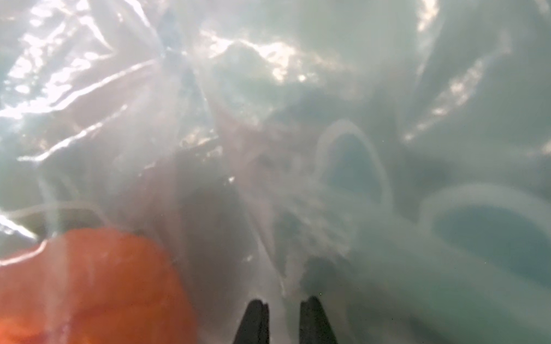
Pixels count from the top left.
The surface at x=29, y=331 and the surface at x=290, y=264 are 0.066 m apart.
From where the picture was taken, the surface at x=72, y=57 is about 0.093 m away.
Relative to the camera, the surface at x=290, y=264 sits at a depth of 0.113 m.
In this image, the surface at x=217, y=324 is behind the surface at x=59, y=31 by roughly 0.023 m.
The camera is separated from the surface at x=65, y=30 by 0.094 m.
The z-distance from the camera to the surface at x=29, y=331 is 0.092 m.
